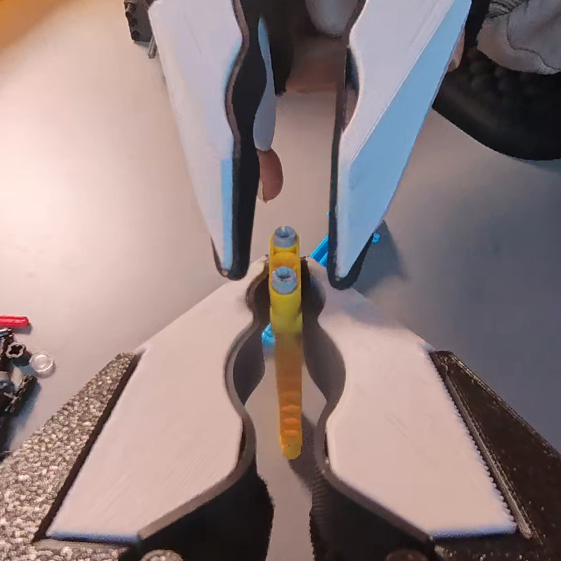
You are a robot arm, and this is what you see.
Can you tell how far the spot at (198, 532) is from the camera? Reply in plain English.
The spot at (198, 532) sits about 6.5 centimetres away.
With the spot at (169, 377) as zero, what's the depth of the spot at (304, 463)? Reply in plain English.
Just about 8.2 centimetres.
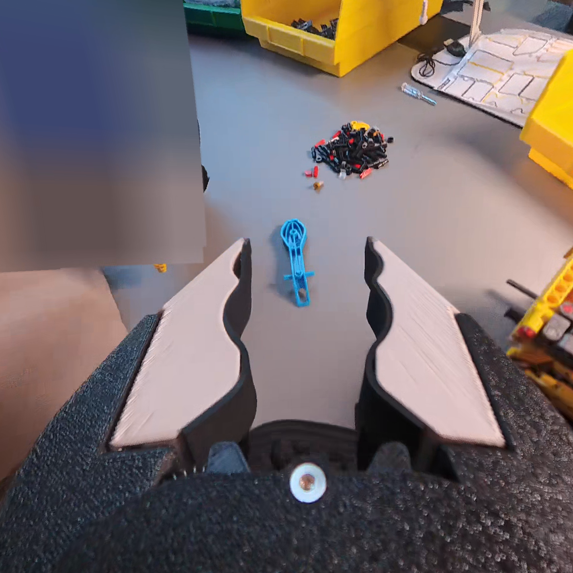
Can you tell how far the spot at (538, 241) is from the camera? Reply in plain English.
The spot at (538, 241) sits about 27.7 centimetres away.
With the spot at (202, 401) as zero, what's the depth of the spot at (297, 206)? Reply in plain English.
Just about 27.9 centimetres.
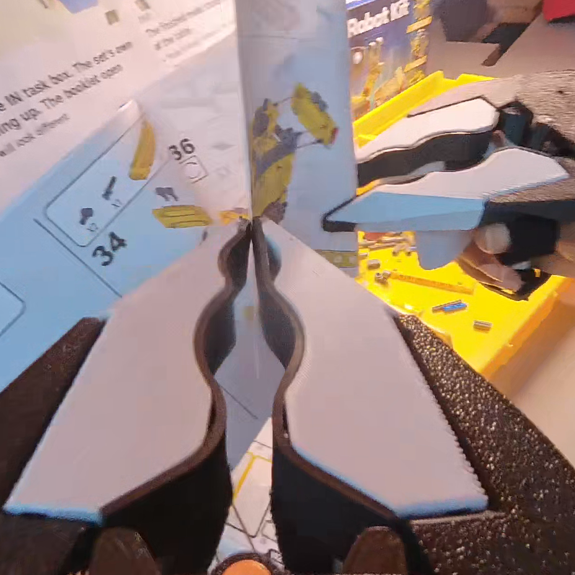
Can you tell how far the spot at (21, 197) is from the camera? Reply in plain English.
The spot at (21, 197) sits about 16.1 centimetres away.
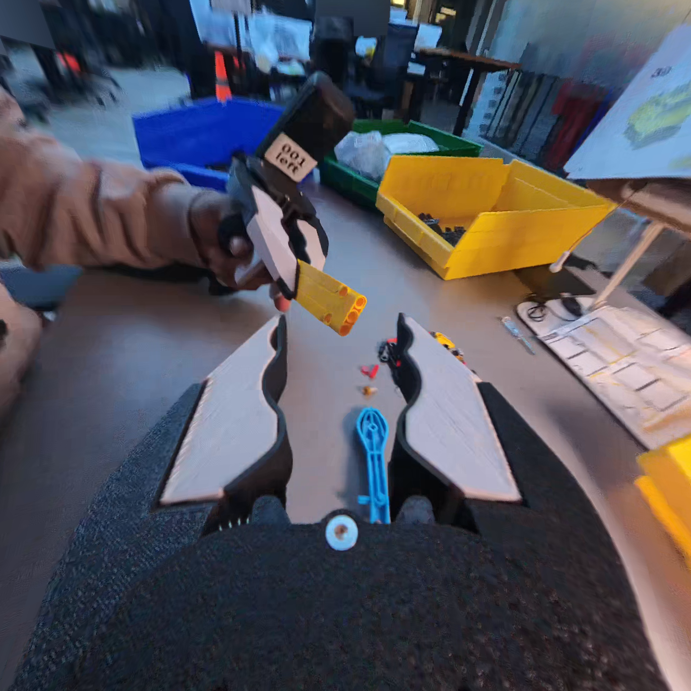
Can you tell how far the spot at (179, 28) is from the camera? Reply in plain English.
The spot at (179, 28) sits about 218.0 centimetres away.
